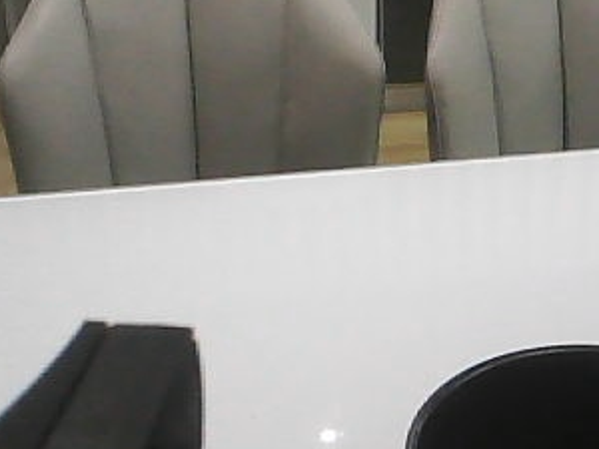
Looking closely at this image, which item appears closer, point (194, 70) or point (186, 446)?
point (186, 446)

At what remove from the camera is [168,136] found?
53.50 inches

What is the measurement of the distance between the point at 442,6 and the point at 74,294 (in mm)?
765

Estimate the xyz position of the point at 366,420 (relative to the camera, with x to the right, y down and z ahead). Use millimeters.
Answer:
(38, 110, 558)

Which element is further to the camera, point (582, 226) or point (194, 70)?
point (194, 70)

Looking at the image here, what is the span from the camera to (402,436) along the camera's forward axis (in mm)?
543

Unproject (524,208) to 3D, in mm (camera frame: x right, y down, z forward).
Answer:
(191, -13, 822)

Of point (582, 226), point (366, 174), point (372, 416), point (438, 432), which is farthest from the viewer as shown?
point (366, 174)

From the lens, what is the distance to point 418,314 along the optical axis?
667 millimetres

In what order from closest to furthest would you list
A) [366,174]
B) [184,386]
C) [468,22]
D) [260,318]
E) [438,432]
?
[184,386], [438,432], [260,318], [366,174], [468,22]

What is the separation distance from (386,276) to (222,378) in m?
0.16

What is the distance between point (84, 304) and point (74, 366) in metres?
0.61

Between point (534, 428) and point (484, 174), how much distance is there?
18.19 inches

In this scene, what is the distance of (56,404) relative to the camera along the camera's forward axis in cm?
9.8

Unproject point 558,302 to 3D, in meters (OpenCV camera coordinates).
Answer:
(0.181, 0.055, 0.675)

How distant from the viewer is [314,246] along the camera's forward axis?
0.77 metres

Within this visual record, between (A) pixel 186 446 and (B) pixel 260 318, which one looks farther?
(B) pixel 260 318

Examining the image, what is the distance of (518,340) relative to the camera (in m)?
0.63

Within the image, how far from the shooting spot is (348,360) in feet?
2.03

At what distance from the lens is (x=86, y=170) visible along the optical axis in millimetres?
1295

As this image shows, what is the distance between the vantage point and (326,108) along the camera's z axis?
1.31 meters

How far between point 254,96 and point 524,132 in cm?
38.8

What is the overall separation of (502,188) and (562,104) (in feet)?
1.94
